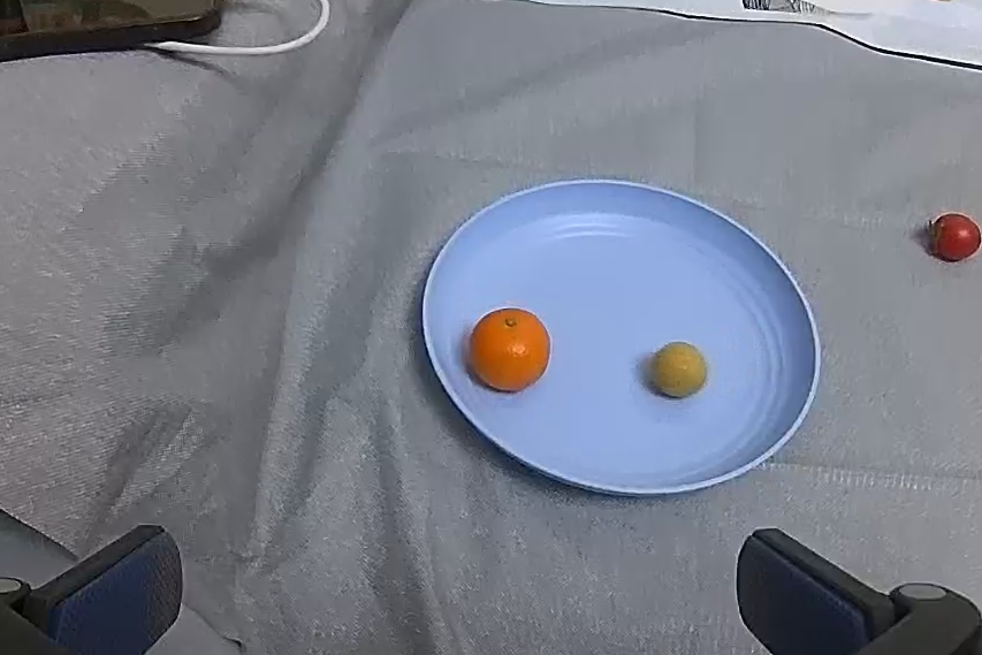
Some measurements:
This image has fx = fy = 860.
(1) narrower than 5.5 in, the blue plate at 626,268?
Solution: No
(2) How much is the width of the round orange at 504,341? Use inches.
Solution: 1.5
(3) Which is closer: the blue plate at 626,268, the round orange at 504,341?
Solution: round orange
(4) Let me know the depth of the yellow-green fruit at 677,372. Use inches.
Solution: 15.6
